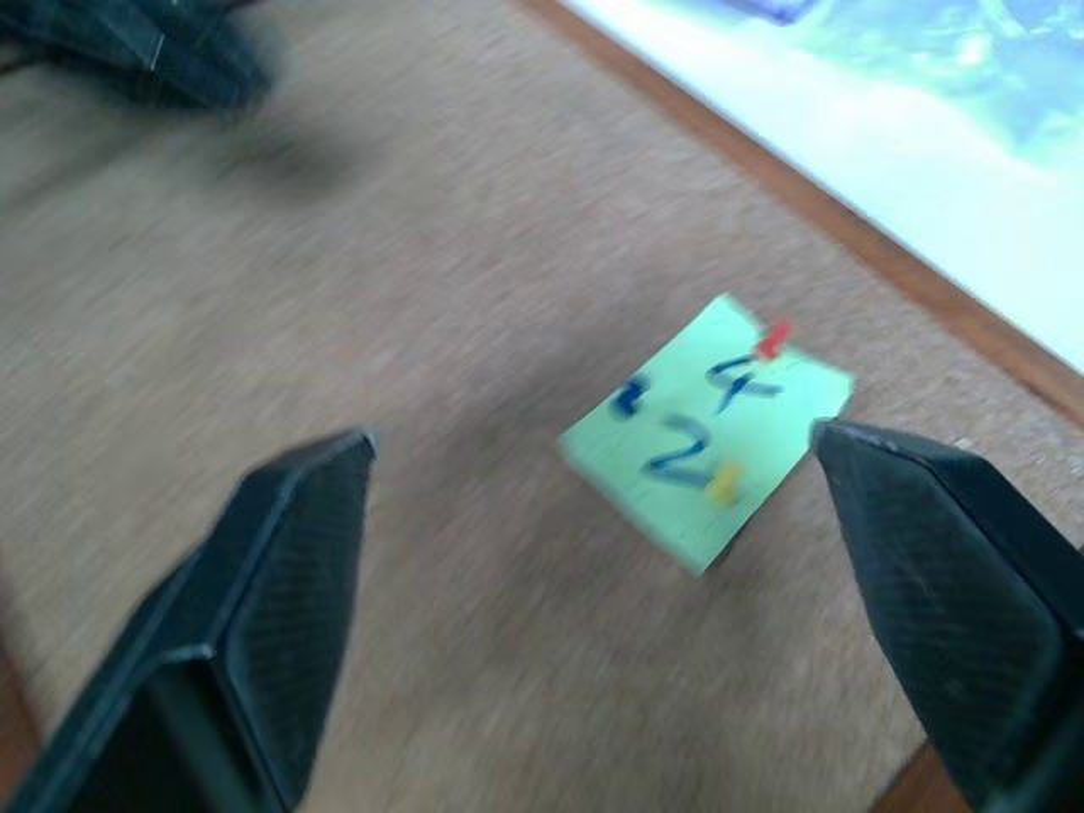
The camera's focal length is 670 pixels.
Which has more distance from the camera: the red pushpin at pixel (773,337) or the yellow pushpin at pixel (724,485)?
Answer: red pushpin
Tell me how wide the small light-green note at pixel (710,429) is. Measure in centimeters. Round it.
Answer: 5
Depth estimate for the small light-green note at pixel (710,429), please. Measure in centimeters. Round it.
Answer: 19
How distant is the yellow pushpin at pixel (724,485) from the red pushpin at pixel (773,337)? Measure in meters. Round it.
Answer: 0.06
